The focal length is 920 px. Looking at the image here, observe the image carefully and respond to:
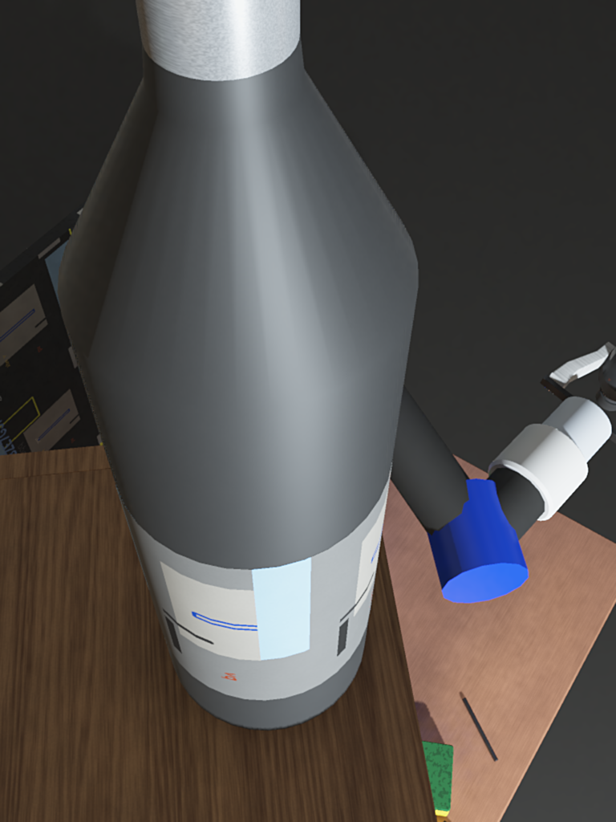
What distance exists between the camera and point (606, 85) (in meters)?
3.064

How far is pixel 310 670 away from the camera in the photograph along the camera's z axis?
343 mm

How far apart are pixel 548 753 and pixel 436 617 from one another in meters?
0.915

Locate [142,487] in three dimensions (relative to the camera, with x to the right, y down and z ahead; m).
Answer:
(-0.044, 0.020, 0.244)

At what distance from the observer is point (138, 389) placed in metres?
0.203

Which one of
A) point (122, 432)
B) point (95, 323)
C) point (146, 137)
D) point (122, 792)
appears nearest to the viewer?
point (146, 137)

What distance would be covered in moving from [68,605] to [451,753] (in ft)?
2.131

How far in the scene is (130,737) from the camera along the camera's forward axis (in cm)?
38.8

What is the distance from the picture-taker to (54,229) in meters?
1.216

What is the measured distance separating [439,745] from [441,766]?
0.021 m

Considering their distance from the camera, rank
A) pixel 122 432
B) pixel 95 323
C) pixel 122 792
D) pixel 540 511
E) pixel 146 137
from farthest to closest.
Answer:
pixel 540 511 → pixel 122 792 → pixel 122 432 → pixel 95 323 → pixel 146 137

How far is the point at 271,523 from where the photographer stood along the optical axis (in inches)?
9.56

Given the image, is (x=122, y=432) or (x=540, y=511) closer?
(x=122, y=432)

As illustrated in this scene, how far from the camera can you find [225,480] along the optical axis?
22.4cm

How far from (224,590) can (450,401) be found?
2066 millimetres

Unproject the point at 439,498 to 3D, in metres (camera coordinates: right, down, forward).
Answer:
(0.117, 0.078, 0.820)

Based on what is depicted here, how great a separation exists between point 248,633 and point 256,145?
0.582 ft

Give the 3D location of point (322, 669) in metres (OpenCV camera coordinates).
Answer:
(0.005, 0.098, 0.349)

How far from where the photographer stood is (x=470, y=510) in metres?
0.815

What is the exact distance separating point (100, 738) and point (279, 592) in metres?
0.159

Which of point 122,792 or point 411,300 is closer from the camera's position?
point 411,300

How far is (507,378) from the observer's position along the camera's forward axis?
92.49 inches

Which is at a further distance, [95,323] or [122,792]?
[122,792]
